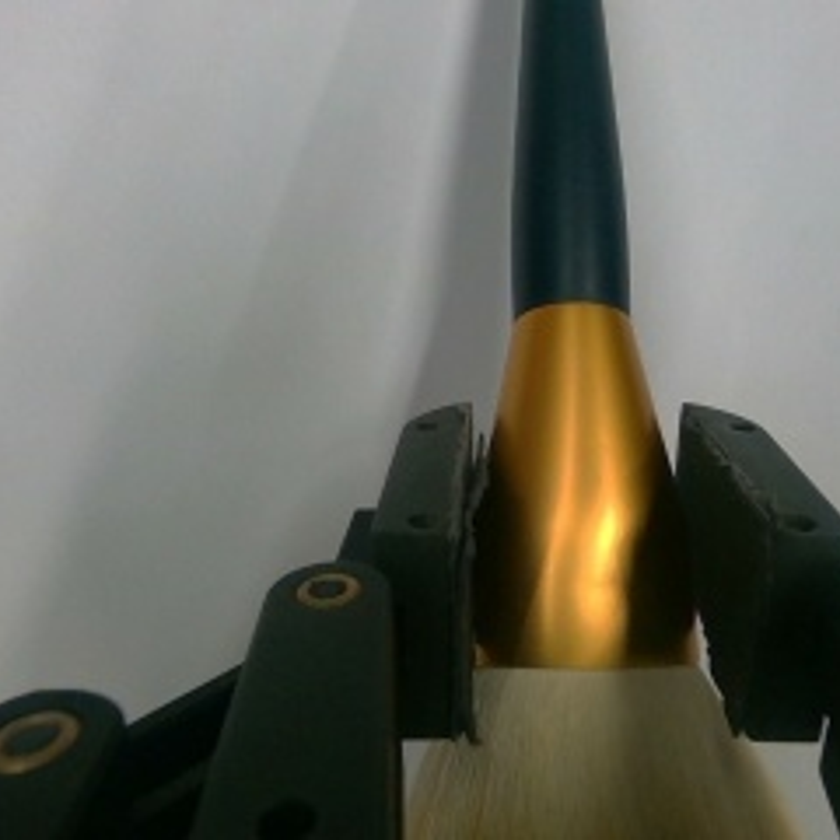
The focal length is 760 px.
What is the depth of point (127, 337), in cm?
14.4
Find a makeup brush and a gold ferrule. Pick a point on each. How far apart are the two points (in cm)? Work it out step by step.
Makeup brush: at (607, 757), depth ≈ 6.6 cm
Gold ferrule: at (579, 540), depth ≈ 7.8 cm
Difference in the image plane ≈ 1.7 cm
Depth difference = 7.8 - 6.6 = 1.2 cm
Straight-line distance = sqrt(difference in the image plane^2 + depth difference^2) = sqrt(1.7^2 + 1.2^2) = 2.1 cm
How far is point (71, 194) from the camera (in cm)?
14.6
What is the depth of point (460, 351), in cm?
14.5
